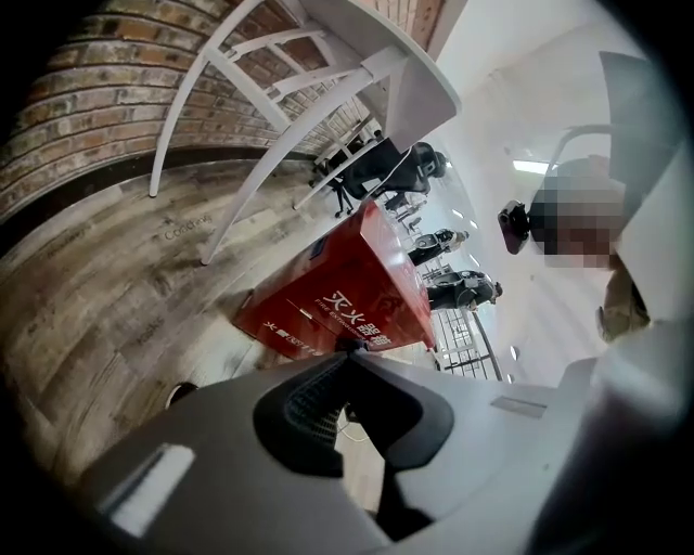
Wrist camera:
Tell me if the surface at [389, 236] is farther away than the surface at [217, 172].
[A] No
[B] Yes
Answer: A
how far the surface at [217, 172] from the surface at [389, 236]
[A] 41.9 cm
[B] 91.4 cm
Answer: B
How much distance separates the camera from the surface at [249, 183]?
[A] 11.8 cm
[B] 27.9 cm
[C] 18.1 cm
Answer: B
